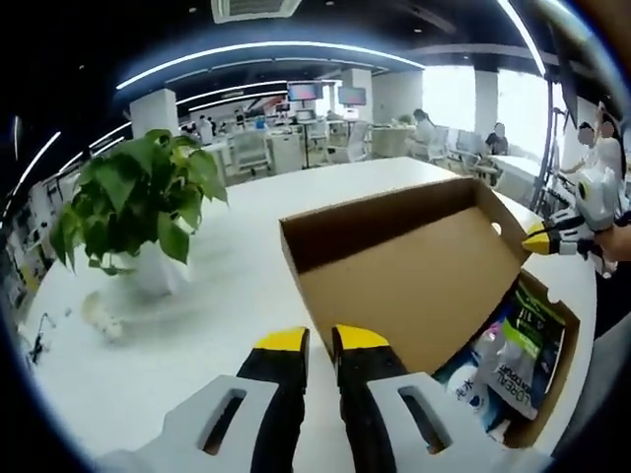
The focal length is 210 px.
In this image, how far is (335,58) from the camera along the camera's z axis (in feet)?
12.815

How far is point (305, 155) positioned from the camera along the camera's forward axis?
3327 millimetres

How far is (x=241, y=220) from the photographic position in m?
0.552

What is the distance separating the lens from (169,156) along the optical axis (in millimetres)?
248

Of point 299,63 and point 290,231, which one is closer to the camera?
point 290,231

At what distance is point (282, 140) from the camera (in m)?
2.656

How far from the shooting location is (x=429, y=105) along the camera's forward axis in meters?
4.090

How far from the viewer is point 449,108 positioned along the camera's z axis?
367.9cm

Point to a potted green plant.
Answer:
(139,202)

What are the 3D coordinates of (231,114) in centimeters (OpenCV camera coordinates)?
(-273.9, -358.7, 504.9)

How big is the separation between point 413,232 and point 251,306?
25.9 centimetres

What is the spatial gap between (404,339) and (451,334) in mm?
49

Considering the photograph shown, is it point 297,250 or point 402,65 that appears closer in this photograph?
point 297,250

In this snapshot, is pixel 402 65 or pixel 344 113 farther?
pixel 402 65

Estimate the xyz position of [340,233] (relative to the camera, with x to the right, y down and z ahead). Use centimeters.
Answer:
(1.7, -0.2, 19.5)

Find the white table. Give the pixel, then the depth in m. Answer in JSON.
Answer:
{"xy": [245, 286], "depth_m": 0.341}

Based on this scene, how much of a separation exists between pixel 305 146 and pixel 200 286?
11.072 feet

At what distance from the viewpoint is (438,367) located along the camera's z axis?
12.8cm

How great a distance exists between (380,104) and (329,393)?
6.884m
